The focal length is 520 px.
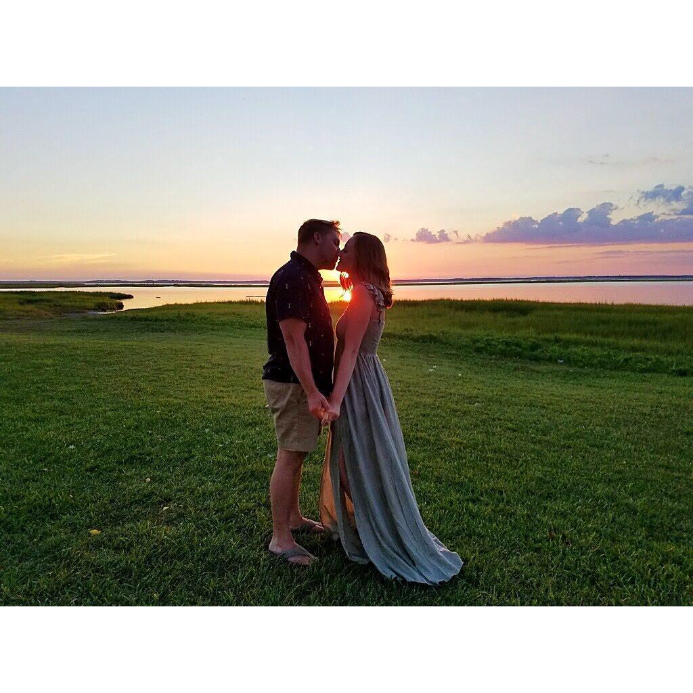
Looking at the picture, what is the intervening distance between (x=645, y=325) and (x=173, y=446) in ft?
63.4

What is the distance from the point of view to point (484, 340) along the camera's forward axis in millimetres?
14828

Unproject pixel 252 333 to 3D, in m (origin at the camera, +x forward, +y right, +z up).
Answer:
(17.36, -3.15, 0.42)

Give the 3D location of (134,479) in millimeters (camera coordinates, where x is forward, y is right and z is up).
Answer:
(4738, -1932, -1211)

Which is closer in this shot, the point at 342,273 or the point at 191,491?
the point at 342,273

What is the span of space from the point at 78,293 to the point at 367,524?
49.0 m

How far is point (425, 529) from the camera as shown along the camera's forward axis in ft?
11.0

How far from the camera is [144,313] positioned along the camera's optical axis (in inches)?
926

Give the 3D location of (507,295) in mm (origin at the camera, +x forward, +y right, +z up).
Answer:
(42625, 13167, 4186)

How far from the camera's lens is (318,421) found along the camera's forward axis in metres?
3.32

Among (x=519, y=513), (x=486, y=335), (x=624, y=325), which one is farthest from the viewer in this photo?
(x=624, y=325)

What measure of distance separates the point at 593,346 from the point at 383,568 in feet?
45.1

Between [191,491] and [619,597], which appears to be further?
[191,491]

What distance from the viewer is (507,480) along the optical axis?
4.85 meters

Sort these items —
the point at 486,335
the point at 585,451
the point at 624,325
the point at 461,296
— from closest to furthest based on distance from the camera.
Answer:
the point at 585,451 < the point at 486,335 < the point at 624,325 < the point at 461,296

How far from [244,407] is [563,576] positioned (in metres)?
4.93

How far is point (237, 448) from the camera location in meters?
5.56

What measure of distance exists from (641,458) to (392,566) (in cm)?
378

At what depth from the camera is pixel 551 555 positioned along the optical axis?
11.5 feet

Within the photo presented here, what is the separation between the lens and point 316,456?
5.59m

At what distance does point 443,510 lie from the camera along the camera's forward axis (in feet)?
13.7

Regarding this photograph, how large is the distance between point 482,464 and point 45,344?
11.6 metres

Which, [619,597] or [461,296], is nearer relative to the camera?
[619,597]
